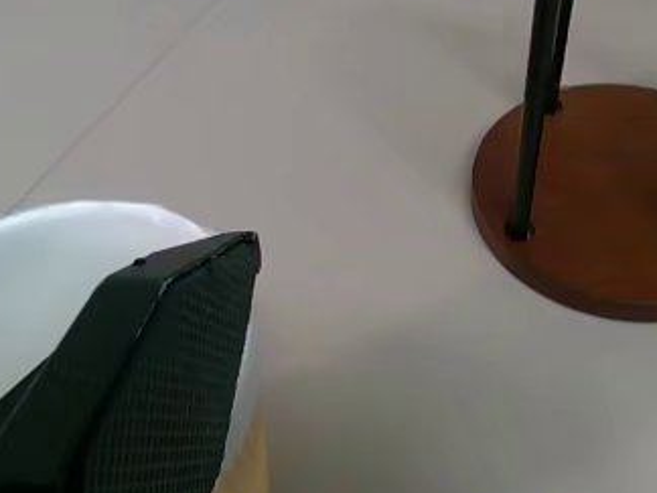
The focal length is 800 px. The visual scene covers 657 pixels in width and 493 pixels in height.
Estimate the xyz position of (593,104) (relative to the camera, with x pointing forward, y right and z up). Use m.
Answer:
(0.284, 0.098, 0.052)

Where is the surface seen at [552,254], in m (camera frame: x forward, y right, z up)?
(0.241, 0.069, -0.003)

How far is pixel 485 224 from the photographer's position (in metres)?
0.25

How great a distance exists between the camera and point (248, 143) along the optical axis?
1.004 feet

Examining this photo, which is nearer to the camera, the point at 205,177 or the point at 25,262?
the point at 25,262

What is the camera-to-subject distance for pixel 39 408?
0.07 m

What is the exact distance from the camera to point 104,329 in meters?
0.07

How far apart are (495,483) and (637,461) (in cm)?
3.8

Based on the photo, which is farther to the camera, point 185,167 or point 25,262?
point 185,167

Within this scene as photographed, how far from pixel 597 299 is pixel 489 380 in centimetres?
4.0

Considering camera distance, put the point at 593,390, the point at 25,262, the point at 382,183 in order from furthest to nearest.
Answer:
the point at 382,183, the point at 593,390, the point at 25,262

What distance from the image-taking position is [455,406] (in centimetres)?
22.6

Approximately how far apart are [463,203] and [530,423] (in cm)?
8.4

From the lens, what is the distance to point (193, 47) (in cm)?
35.1

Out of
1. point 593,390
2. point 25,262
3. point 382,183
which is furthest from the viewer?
point 382,183

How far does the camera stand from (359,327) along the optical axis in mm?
248

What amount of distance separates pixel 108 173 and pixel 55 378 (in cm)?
24.5

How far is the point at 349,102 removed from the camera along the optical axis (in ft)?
1.03

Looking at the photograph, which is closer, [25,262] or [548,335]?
[25,262]

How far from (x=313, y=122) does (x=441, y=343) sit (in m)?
0.11

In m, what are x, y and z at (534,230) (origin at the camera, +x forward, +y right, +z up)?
(0.246, 0.065, 0.005)

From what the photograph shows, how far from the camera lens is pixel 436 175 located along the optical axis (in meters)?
0.28
